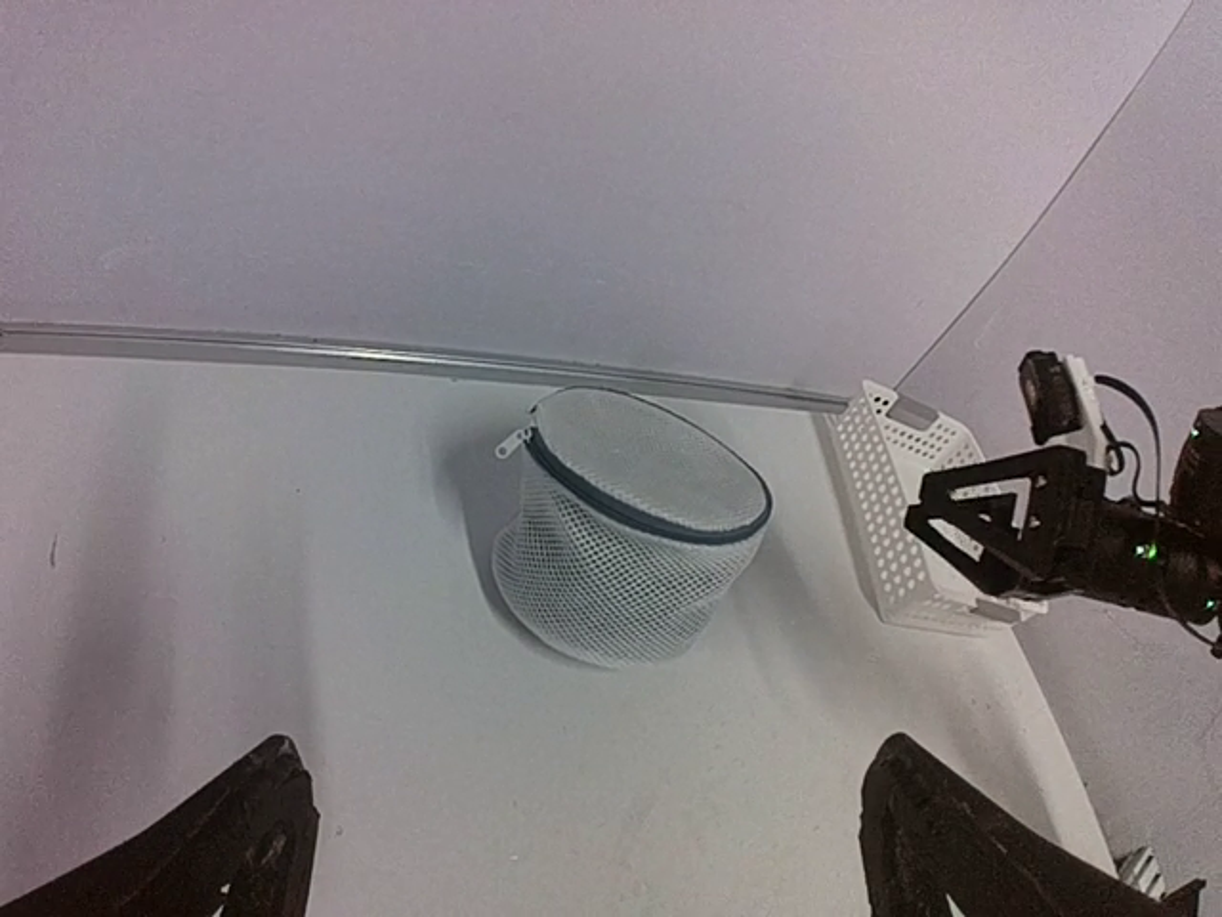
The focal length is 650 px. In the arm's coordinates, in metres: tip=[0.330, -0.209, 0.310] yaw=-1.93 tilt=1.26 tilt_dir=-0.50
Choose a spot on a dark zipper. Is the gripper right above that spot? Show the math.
Dark zipper: pixel (596, 497)
Where the gripper would land: (372, 898)
Offset right in the picture ≈ 0.069 m
Offset up in the picture ≈ 0.205 m
Picture right, in the arm's axes = (cos(yaw), sin(yaw)) = (cos(-1.93), sin(-1.93)) = (-0.352, -0.936)
Picture up, in the arm's axes = (-sin(yaw), cos(yaw)) = (0.936, -0.352)
Move = offset right × picture right + offset up × picture up = 0.069 × (-0.352, -0.936) + 0.205 × (0.936, -0.352) = (0.168, -0.137) m
Goal = tip + move = (0.330, -0.209) + (0.168, -0.137) = (0.498, -0.346) m
Length of the move = √(0.168² + (-0.137)²) = 0.217 m
Lined up (within 0.02 m)? 0.217 ≥ 0.02, so no
